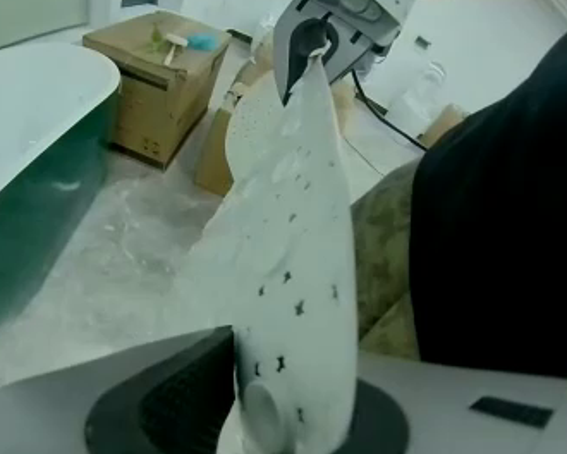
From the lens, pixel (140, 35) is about 90.1cm away.
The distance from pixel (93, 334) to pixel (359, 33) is 107.2cm.
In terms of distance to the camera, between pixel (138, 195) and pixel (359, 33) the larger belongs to pixel (138, 195).
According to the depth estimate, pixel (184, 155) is 140.1cm from the camera.
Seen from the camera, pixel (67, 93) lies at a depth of 76.0cm.
